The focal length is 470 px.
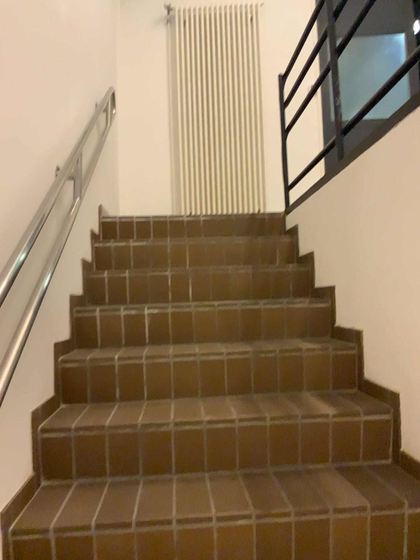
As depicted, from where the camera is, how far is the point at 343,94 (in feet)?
14.5

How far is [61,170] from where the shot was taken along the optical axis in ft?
6.39

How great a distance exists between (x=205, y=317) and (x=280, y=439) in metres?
0.73

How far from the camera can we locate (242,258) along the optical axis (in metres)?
2.67

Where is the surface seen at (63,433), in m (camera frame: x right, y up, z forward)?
(-0.47, -0.51, 1.51)

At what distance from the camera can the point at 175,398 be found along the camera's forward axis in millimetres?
1774

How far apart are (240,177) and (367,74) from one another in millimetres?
1694

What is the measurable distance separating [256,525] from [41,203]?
1.25m

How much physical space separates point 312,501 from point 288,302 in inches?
40.3

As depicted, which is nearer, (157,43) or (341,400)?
(341,400)

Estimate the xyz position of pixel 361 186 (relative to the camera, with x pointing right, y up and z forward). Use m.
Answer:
(0.58, 0.33, 1.78)

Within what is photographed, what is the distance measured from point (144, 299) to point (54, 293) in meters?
0.52

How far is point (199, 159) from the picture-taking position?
4152mm

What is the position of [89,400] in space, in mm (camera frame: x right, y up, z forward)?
(-442, -468, 1726)

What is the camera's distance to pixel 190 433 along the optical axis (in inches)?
59.8

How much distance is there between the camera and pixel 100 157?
12.2 ft

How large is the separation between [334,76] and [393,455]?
6.46 ft

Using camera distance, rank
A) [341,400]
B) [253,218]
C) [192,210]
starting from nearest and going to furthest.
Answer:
[341,400], [253,218], [192,210]

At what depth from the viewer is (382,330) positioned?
5.32ft

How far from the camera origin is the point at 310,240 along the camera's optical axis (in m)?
2.46

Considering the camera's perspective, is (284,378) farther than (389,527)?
Yes

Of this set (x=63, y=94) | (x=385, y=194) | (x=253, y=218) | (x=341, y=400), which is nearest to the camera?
(x=385, y=194)

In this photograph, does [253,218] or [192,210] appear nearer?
[253,218]
